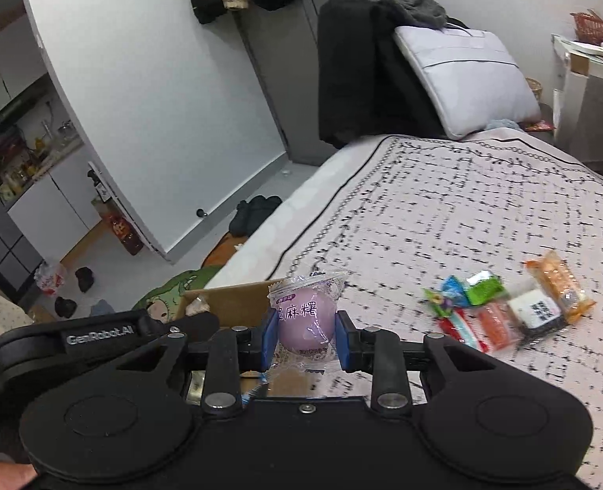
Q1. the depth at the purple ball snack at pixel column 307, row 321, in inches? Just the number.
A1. 5.0

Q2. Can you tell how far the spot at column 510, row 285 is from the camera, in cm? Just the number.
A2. 28.0

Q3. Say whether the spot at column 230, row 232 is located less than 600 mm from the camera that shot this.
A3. nope

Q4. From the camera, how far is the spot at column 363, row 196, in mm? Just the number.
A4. 494

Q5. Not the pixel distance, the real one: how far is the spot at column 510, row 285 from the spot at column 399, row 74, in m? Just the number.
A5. 0.458

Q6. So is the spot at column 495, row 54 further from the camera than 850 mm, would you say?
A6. nope

